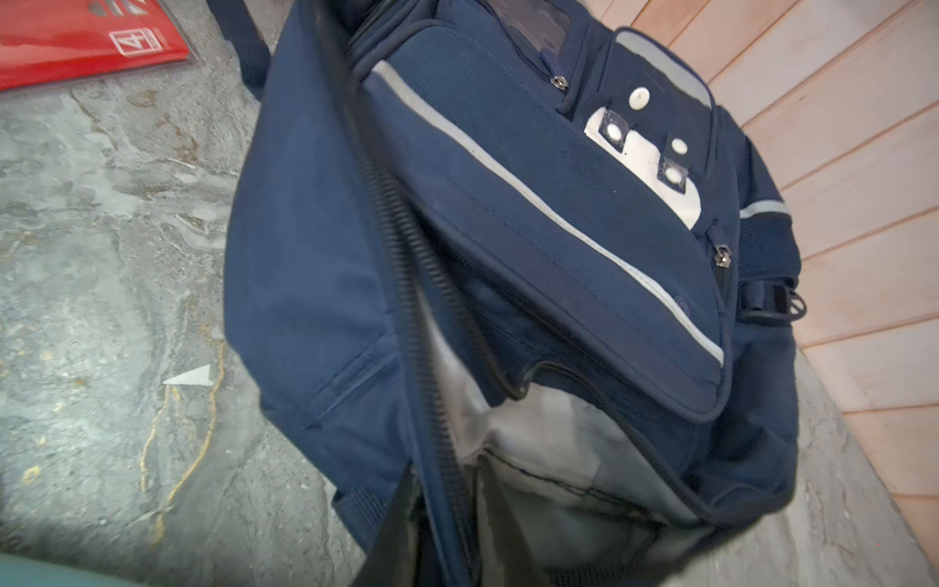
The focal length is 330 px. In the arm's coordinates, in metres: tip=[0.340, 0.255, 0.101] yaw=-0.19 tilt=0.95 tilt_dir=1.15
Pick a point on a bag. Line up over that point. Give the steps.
Bag: at (513, 304)
Where the gripper would land: (443, 474)
Offset right in the image: about 0.036 m
Offset up in the image: about 0.060 m
Image right, in the arm's axes = (cos(yaw), sin(yaw)) = (cos(-0.19), sin(-0.19)) = (0.982, -0.189)
Image up, in the arm's axes = (-sin(yaw), cos(yaw)) = (0.189, 0.982)
Move = offset right * image right + offset up * image up = 0.036 * (0.982, -0.189) + 0.060 * (0.189, 0.982) = (0.047, 0.052) m
Target = tip + move = (0.340, 0.255) + (0.047, 0.052) = (0.387, 0.307) m
Distance to move = sqrt(0.047^2 + 0.052^2) = 0.070 m
Already lined up (within 0.02 m)? 0.070 >= 0.02, so no
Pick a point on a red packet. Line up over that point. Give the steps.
Red packet: at (63, 39)
Where the gripper would land: (443, 474)
Offset right in the image: about -0.210 m
Offset up in the image: about 0.214 m
Image right, in the arm's axes = (cos(yaw), sin(yaw)) = (cos(-0.19), sin(-0.19)) = (0.982, -0.189)
Image up, in the arm's axes = (-sin(yaw), cos(yaw)) = (0.189, 0.982)
Move = offset right * image right + offset up * image up = -0.210 * (0.982, -0.189) + 0.214 * (0.189, 0.982) = (-0.166, 0.250) m
Target = tip + move = (0.340, 0.255) + (-0.166, 0.250) = (0.174, 0.505) m
Distance to move = sqrt((-0.166)^2 + 0.250^2) = 0.300 m
Already lined up (within 0.02 m)? 0.300 >= 0.02, so no
